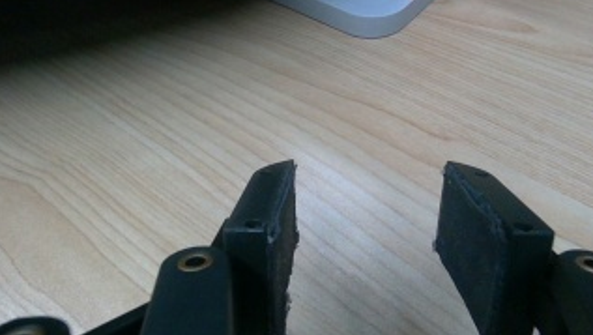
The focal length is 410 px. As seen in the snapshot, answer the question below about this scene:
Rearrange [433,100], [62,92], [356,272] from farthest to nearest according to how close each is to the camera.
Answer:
[62,92] > [433,100] > [356,272]

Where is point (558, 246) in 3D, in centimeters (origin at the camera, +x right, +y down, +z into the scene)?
(9.2, 2.8, 13.4)

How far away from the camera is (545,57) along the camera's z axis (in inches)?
7.62

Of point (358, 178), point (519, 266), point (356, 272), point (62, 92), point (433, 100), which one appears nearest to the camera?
point (519, 266)

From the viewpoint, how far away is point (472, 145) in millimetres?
164

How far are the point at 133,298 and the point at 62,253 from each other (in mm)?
34

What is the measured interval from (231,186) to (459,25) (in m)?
0.15

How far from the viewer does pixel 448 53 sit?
200 mm

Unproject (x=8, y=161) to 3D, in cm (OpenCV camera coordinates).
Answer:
(-12.0, -0.2, 17.9)

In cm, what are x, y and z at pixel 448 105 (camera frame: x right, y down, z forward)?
(6.8, -2.8, 17.9)

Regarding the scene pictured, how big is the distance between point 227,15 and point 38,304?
0.17 meters

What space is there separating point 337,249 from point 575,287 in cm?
8.9

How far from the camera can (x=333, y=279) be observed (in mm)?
135

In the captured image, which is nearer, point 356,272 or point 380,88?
point 356,272

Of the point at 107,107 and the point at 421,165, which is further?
the point at 107,107

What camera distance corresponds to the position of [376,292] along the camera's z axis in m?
0.13

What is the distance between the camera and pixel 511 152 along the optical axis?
160mm

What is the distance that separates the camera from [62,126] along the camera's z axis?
0.19m

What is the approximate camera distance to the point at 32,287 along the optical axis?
0.471 feet

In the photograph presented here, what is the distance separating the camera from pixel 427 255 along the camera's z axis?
0.14 meters

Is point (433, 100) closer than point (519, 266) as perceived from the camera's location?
No

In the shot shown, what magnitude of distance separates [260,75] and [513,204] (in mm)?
147

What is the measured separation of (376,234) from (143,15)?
0.18m
